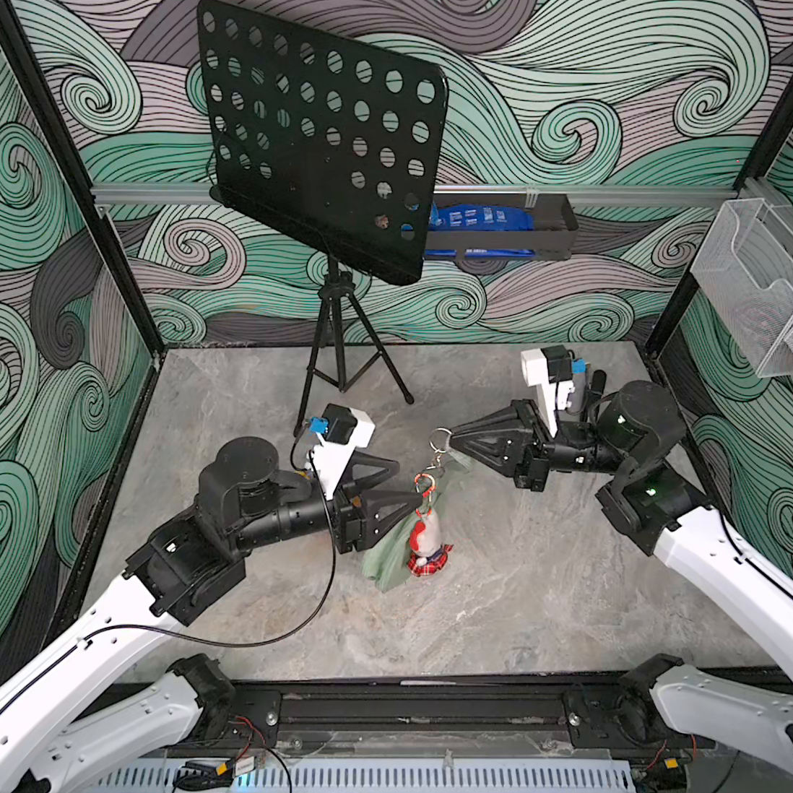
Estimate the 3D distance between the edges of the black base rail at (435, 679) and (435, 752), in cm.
9.0
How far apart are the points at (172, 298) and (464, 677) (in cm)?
95.2
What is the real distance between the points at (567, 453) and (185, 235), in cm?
86.5
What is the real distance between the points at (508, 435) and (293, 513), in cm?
24.2
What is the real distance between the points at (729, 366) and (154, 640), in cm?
107.1
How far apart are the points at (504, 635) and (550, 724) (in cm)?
12.9
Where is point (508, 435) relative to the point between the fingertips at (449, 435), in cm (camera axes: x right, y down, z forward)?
6.1, -0.3, -2.7
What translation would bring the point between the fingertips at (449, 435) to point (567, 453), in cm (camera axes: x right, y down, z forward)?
12.1, 1.5, -3.6
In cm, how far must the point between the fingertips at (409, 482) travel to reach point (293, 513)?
14.2
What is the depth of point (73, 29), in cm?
78.3
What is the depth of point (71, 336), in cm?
94.6
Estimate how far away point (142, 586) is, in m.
0.46
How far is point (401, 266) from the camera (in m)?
0.74
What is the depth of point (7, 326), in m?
0.79
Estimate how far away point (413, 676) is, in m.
0.79
